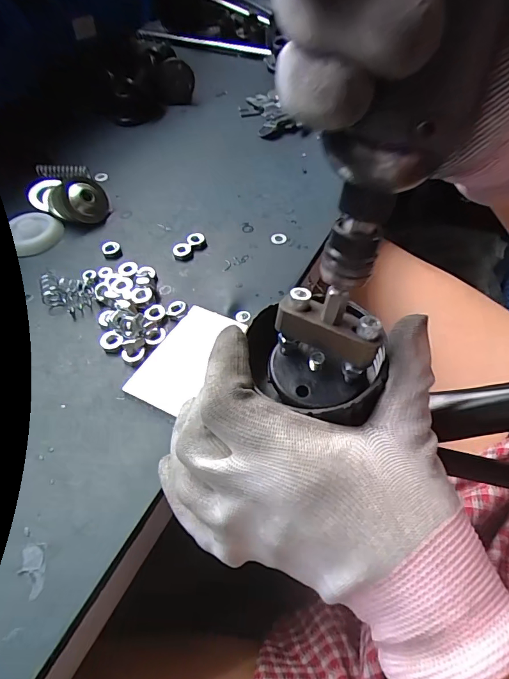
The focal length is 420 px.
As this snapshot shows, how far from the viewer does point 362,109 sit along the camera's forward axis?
102 millimetres

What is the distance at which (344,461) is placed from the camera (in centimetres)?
15.5

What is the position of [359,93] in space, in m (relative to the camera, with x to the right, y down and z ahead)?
(0.025, -0.058, 0.099)

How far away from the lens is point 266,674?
24.9 centimetres

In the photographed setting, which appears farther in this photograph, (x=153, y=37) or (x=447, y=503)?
(x=153, y=37)

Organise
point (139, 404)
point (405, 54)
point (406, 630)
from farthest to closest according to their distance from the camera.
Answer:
point (139, 404) > point (406, 630) > point (405, 54)

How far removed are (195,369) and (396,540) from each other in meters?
0.146

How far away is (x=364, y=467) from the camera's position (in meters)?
0.156

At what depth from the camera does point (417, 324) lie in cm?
17.6

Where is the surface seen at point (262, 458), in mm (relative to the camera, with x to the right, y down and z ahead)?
(3, 44, 155)

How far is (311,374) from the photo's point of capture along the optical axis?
0.190m

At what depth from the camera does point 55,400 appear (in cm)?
24.7

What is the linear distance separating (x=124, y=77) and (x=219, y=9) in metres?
0.449

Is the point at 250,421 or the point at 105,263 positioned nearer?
the point at 250,421

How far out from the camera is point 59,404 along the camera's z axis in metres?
0.246

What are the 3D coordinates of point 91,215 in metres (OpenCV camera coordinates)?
(-0.135, -0.103, 0.346)

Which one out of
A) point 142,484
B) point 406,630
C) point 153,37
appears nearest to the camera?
point 406,630

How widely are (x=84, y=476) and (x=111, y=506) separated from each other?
0.023 m

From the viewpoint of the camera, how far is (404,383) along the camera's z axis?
0.171m

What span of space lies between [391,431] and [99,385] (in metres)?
0.171

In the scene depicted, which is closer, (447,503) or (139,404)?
(447,503)

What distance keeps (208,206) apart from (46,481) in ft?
0.802

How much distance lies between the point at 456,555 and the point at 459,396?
7.5cm
